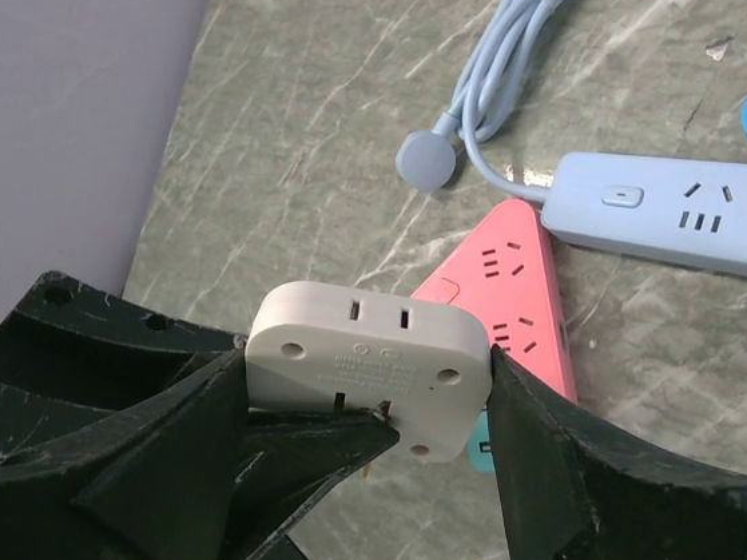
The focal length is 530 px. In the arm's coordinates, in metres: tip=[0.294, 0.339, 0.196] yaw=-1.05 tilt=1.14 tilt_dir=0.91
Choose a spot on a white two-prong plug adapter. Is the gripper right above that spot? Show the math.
White two-prong plug adapter: at (332, 348)
Going straight down, the gripper lands at: (366, 363)
Gap right in the picture ≈ 0.007 m (measured parallel to the ground, though from here the point appears left of the landing spot)
Gap up in the picture ≈ 0.004 m
Picture right, in the arm's axes = (cos(yaw), sin(yaw)) = (cos(-1.05), sin(-1.05)) = (0.498, -0.867)
Picture up, in the arm's axes = (-sin(yaw), cos(yaw)) = (0.867, 0.498)
Move = gap right × picture right + gap up × picture up = 0.007 × (0.498, -0.867) + 0.004 × (0.867, 0.498) = (0.007, -0.004) m
Target = tip + move = (0.294, 0.339) + (0.007, -0.004) = (0.301, 0.335) m
Distance to move = √(0.007² + (-0.004)²) = 0.008 m
Lined up (within 0.02 m)? 0.008 < 0.02, so yes
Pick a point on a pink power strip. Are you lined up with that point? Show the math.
Pink power strip: at (499, 274)
Going straight down, the gripper lands at: (366, 363)
Gap right in the picture ≈ -0.034 m (measured parallel to the ground, though from here the point appears right of the landing spot)
Gap up in the picture ≈ 0.047 m
Picture right, in the arm's axes = (cos(yaw), sin(yaw)) = (cos(-1.05), sin(-1.05)) = (0.498, -0.867)
Picture up, in the arm's axes = (-sin(yaw), cos(yaw)) = (0.867, 0.498)
Move = gap right × picture right + gap up × picture up = -0.034 × (0.498, -0.867) + 0.047 × (0.867, 0.498) = (0.024, 0.053) m
Target = tip + move = (0.294, 0.339) + (0.024, 0.053) = (0.318, 0.392) m
Distance to move = √(0.024² + 0.053²) = 0.058 m
Lined up (within 0.02 m)? 0.058 ≥ 0.02, so no
